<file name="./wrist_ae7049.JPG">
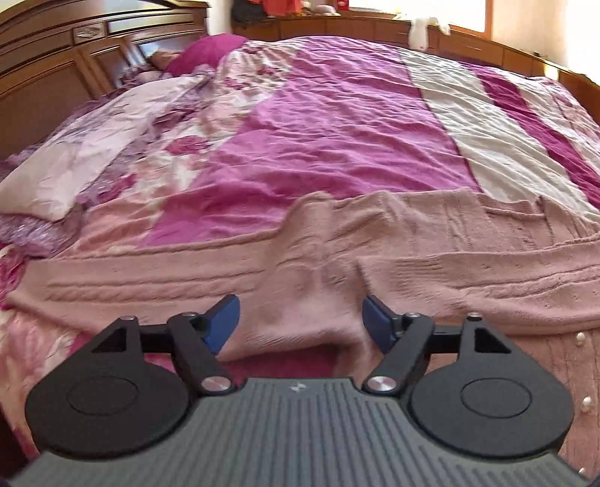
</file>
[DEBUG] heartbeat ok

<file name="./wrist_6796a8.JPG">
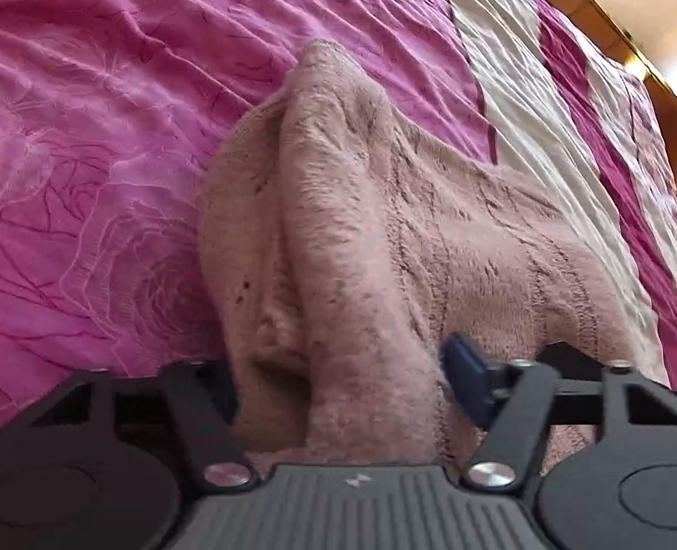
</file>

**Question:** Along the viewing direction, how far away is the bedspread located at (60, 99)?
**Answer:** I'd say 15.4 centimeters.

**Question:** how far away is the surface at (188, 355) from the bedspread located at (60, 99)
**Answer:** Roughly 12.2 centimeters.

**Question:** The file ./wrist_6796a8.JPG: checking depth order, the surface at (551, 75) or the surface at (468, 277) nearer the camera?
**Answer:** The surface at (468, 277) is the nearer one.

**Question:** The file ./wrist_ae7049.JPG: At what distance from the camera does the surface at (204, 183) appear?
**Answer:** Roughly 36.4 centimeters.

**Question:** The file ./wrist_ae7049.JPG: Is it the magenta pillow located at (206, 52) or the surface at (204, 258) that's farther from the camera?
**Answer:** The magenta pillow located at (206, 52) is further.

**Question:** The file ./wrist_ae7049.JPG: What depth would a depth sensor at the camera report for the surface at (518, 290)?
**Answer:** About 20.8 centimeters.

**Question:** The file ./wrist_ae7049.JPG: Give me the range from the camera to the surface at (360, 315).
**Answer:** About 20.0 centimeters from the camera.

